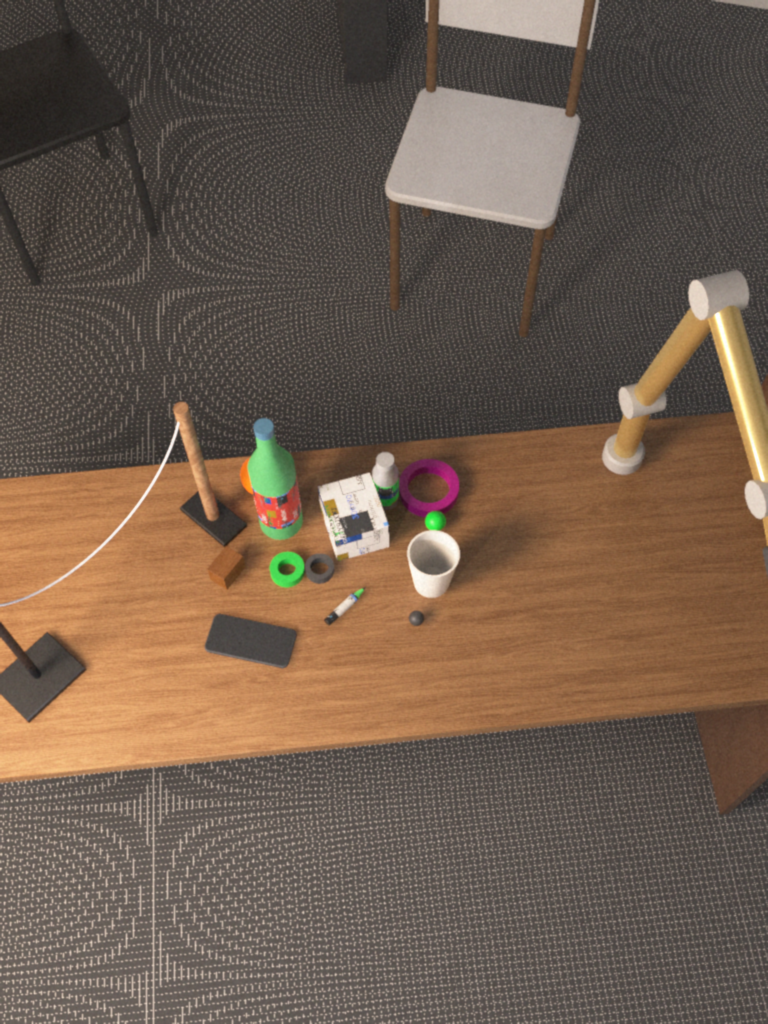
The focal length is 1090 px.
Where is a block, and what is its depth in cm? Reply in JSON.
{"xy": [226, 567], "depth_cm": 184.1}
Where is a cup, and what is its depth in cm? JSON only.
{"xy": [433, 561], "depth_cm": 186.7}
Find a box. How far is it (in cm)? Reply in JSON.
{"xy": [354, 516], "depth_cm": 184.5}
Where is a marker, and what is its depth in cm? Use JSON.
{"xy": [343, 607], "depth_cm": 183.4}
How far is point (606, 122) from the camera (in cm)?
352.9
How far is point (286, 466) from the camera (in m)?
1.747
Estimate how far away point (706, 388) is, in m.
3.016
